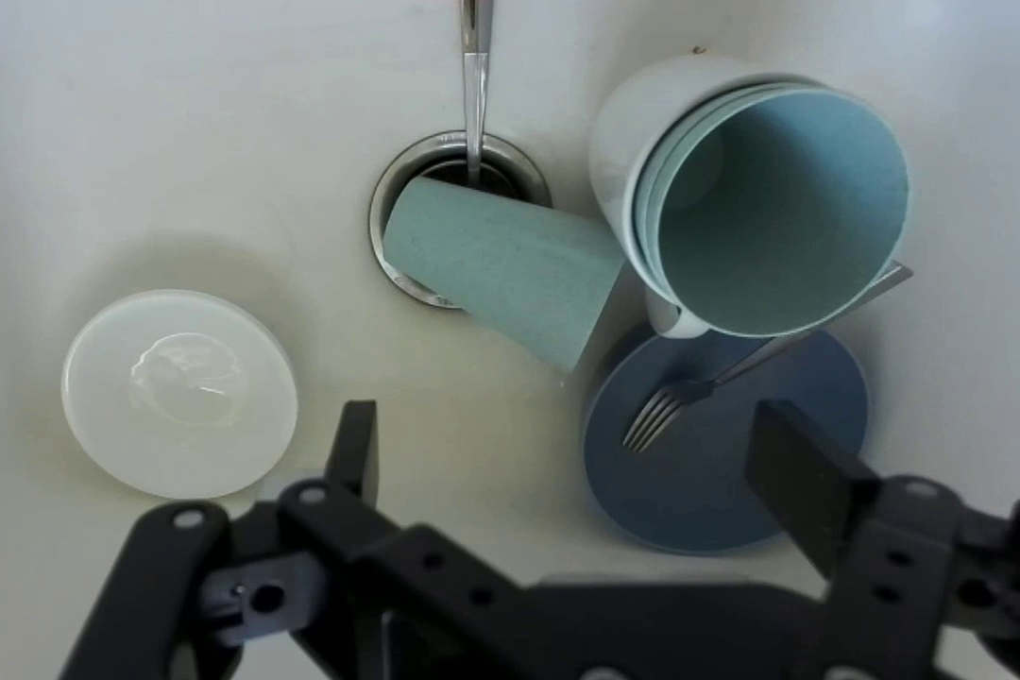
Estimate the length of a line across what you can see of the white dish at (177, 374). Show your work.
True size ≈ 13.7 cm
Edge pixels: (62, 394), (296, 394)
Size in the image = 296 − 62 = 234 px
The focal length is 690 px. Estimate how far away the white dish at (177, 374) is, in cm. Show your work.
Depth = focal length × true size / size in the image = 690 × 13.7 / 234 = 40.4 cm
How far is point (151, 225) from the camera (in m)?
0.413
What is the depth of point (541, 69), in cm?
38.7
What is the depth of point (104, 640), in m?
0.083
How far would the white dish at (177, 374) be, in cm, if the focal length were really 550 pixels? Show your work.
Depth = focal length × true size / size in the image = 550 × 13.7 / 234 = 32.2 cm
